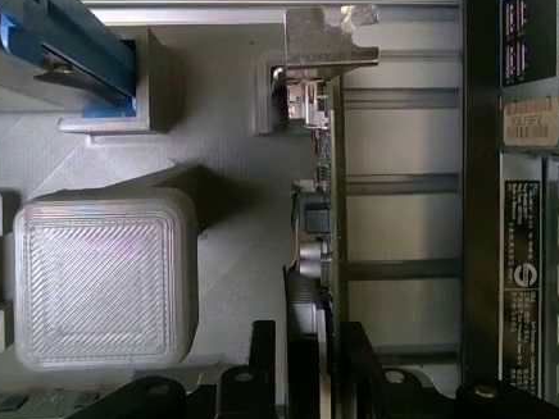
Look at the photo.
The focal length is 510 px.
Operator: Estimate the distance that separates the grey block near (105,278) and the grey tray near (219,144).
Robot: 14.4 cm
Operator: What's the minimum gripper opening that fits around the grey block?
Robot: 2.9 cm
Operator: How far away does the grey block sit from the point where this was shot?
Robot: 8.0 cm
